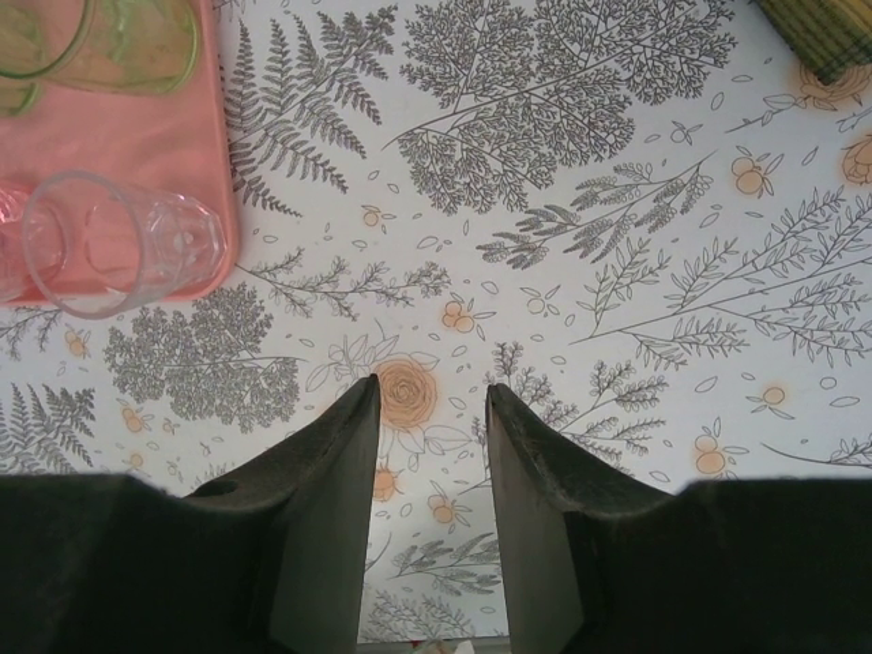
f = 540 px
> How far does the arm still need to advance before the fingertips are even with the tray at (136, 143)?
About 182 mm
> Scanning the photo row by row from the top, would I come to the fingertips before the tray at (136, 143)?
No
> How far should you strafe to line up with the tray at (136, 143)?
165 mm left
